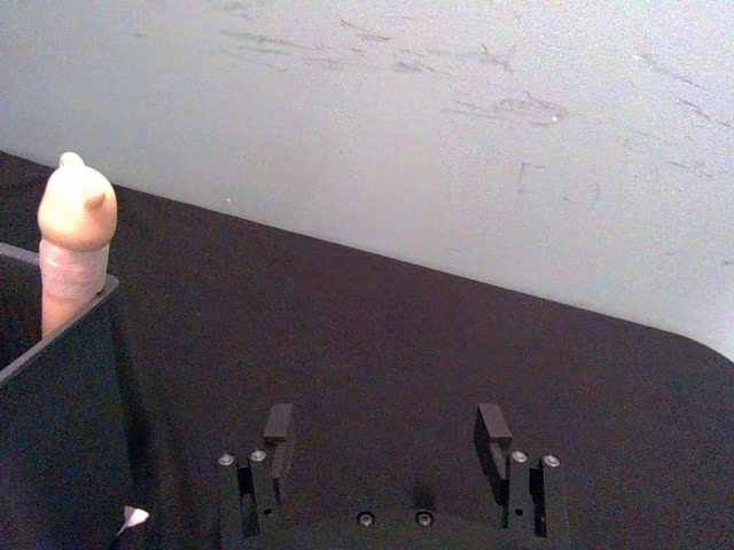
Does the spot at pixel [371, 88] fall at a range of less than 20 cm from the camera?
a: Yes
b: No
b
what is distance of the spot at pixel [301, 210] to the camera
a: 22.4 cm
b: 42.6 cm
b
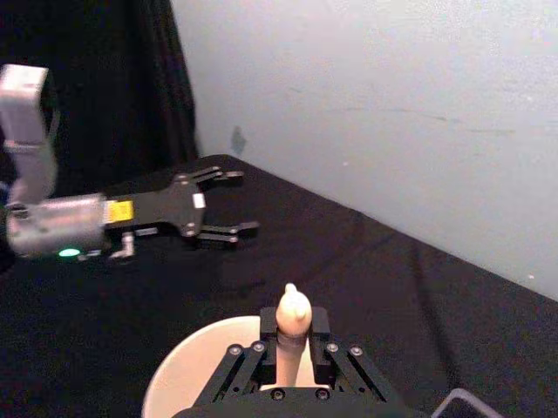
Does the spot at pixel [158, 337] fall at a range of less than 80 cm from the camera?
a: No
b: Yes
b
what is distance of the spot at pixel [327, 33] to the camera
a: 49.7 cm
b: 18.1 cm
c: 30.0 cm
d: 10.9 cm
a
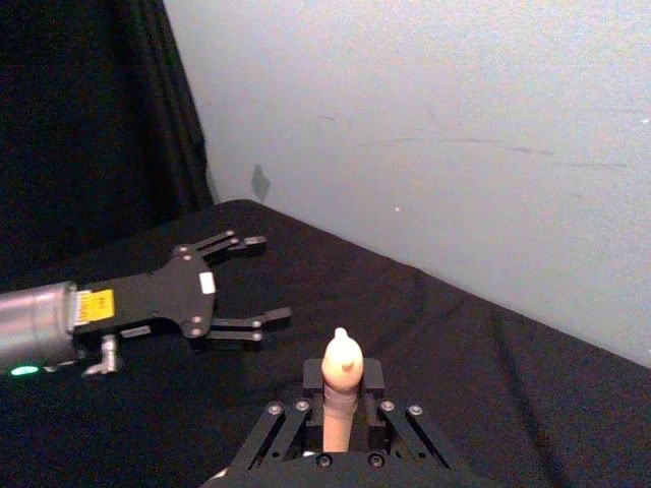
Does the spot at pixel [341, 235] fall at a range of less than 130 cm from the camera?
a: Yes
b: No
a
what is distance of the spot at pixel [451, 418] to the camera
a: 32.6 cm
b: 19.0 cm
a
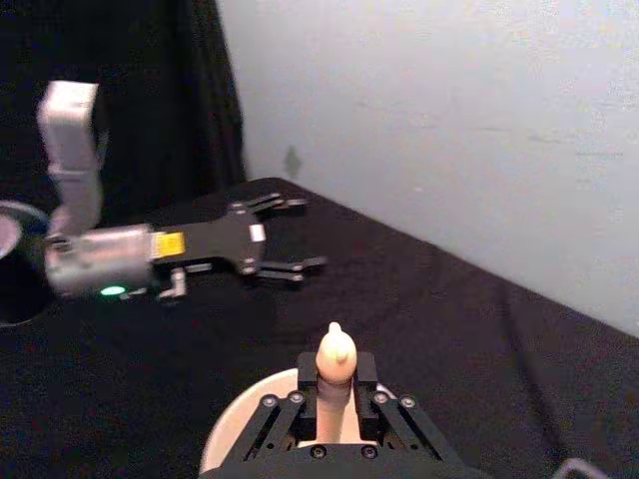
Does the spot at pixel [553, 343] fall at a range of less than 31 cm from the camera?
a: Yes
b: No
b
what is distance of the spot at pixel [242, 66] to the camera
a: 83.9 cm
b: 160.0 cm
a
